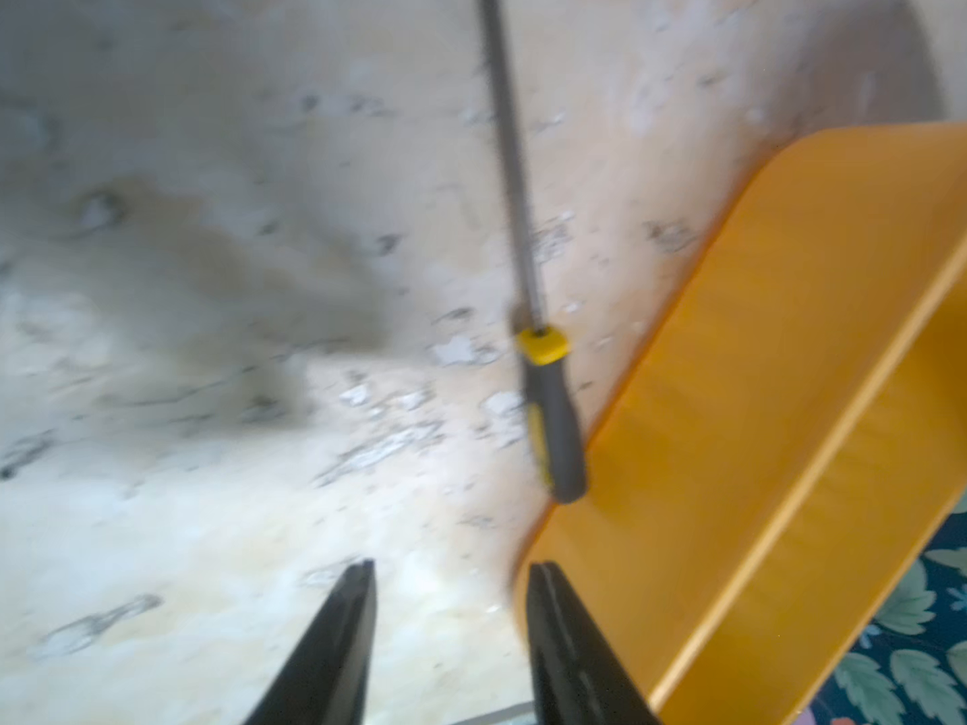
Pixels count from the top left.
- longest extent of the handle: 0.058 meters.
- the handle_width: 0.016 meters.
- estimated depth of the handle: 0.137 meters.
